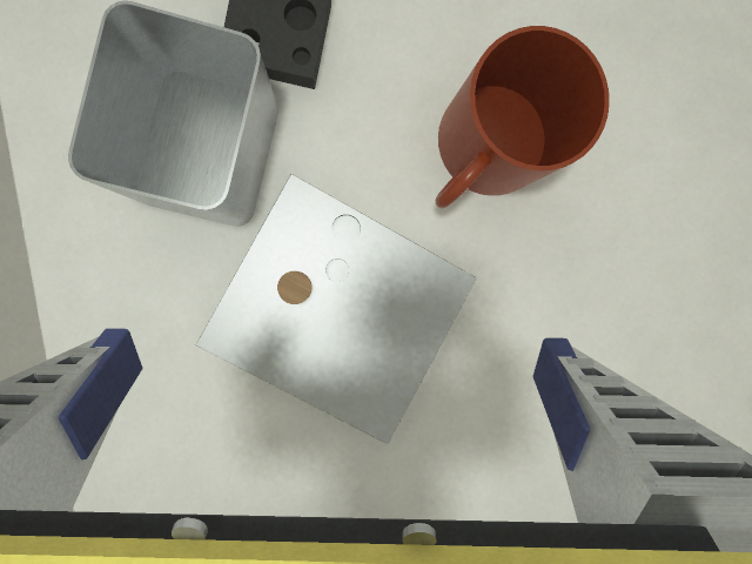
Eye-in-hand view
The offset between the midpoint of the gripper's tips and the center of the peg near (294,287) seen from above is 3.2 centimeters.
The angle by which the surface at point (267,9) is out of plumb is 90 deg.
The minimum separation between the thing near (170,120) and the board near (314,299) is 1.1 centimeters.
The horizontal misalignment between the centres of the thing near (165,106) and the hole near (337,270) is 13.3 centimeters.
